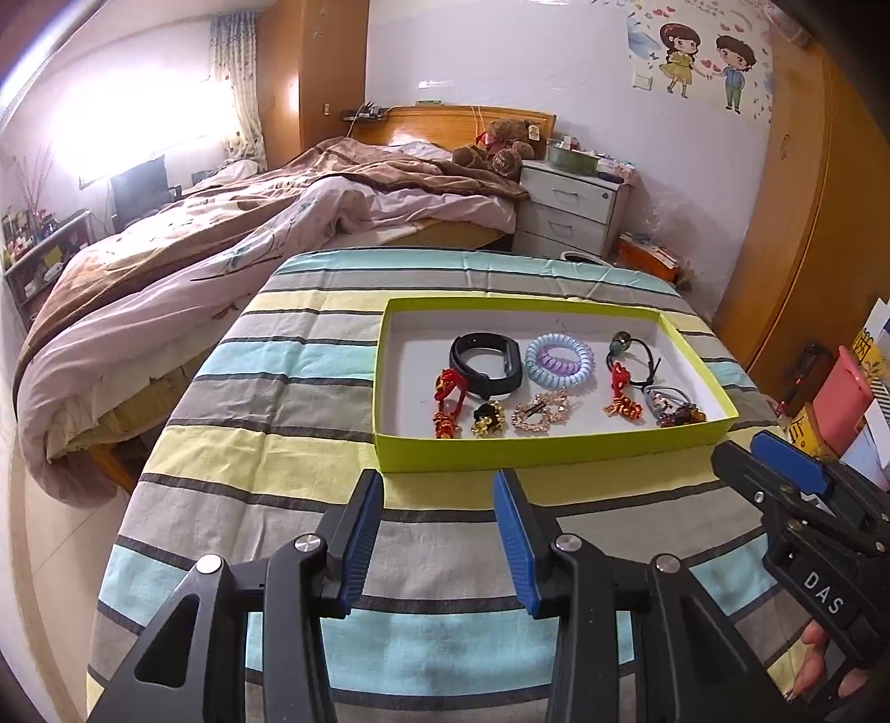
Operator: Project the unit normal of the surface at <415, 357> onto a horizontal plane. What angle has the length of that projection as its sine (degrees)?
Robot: 2 deg
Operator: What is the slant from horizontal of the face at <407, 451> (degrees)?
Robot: 89 deg
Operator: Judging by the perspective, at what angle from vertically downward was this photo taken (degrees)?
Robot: 51 deg
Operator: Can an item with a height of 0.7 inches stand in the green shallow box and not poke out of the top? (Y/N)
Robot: Y
